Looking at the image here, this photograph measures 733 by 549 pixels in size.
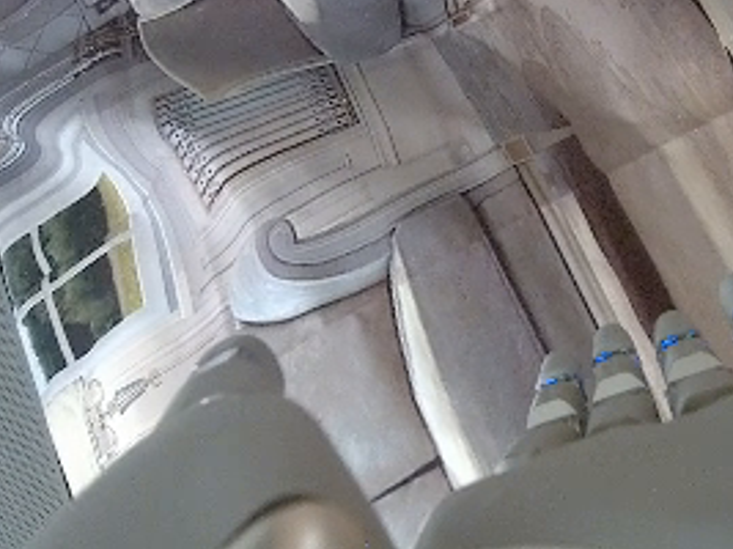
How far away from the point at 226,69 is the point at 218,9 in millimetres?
99

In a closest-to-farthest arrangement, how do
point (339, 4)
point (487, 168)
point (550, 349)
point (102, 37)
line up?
point (550, 349), point (487, 168), point (339, 4), point (102, 37)

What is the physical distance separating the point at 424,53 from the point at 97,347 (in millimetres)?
464

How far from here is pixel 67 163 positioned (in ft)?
2.591

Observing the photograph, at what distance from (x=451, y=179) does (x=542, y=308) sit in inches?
5.56

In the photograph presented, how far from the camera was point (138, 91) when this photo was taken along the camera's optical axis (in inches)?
28.40

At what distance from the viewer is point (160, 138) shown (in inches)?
26.95

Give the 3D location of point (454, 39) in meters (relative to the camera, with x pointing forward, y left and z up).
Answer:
(0.653, -0.099, 0.233)

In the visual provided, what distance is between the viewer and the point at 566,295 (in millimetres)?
508

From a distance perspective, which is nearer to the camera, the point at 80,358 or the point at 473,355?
the point at 473,355

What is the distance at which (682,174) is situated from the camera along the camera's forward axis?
1.666 ft

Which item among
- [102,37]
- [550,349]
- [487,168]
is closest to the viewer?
[550,349]

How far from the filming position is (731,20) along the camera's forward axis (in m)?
0.525

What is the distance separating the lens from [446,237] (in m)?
0.546

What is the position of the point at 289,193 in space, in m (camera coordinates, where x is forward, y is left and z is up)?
(0.606, 0.066, 0.070)

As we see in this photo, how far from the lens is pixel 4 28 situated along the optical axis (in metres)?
0.862

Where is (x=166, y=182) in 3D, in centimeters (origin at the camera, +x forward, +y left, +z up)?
(69.8, 19.9, 8.9)

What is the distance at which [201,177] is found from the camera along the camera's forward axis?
2.152 ft

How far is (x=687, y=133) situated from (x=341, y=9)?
402mm

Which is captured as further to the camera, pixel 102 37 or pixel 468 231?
pixel 102 37

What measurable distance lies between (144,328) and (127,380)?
0.173 ft

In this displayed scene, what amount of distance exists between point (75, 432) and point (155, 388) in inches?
5.45

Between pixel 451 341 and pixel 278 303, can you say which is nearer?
pixel 451 341
